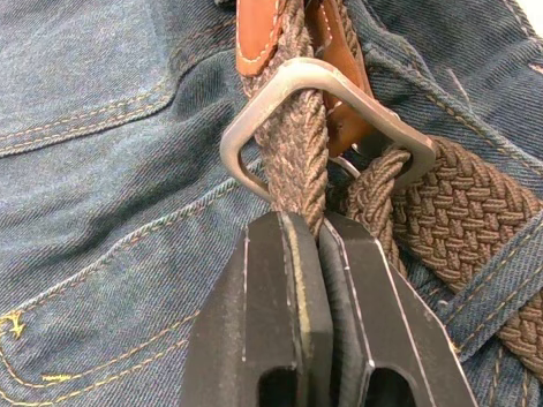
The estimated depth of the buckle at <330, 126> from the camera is 93 millimeters.
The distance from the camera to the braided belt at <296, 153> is 87 millimeters.
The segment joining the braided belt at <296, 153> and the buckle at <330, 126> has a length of 11 millimeters.
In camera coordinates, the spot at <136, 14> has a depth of 171 millimeters.
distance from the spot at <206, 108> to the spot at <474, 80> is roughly 76 millimeters
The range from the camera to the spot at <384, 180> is 92 millimeters.
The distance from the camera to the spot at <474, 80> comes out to 119 millimeters.
